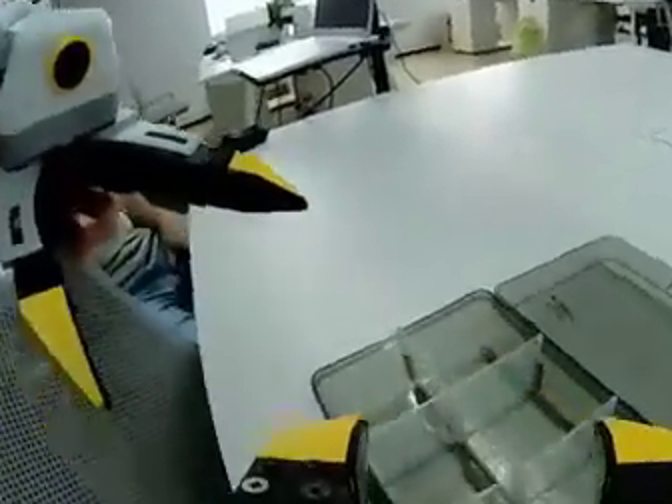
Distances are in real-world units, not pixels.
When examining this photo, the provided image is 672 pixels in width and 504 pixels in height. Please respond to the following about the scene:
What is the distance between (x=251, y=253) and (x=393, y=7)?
15.656 feet

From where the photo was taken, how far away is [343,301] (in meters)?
0.340

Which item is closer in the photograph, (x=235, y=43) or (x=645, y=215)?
(x=645, y=215)

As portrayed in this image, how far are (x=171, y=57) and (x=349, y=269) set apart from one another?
14.775 feet

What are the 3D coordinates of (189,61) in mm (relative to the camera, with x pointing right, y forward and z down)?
(-1698, 4002, -1935)

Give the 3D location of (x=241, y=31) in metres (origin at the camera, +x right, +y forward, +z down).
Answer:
(-0.714, 2.462, -1.396)

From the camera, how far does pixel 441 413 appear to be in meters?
0.190

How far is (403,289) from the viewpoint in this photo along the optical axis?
332 millimetres

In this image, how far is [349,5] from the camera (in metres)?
0.831

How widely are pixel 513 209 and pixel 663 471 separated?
1.142 feet

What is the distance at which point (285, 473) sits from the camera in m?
0.088

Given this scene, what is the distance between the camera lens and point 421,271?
34.3cm

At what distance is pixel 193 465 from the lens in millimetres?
251

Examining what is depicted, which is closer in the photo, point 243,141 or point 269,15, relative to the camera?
point 243,141

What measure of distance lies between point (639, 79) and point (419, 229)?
65.7 centimetres

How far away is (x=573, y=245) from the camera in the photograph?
31.2cm

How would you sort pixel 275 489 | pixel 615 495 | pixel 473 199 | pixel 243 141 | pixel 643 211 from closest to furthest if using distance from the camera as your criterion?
pixel 615 495, pixel 275 489, pixel 643 211, pixel 473 199, pixel 243 141
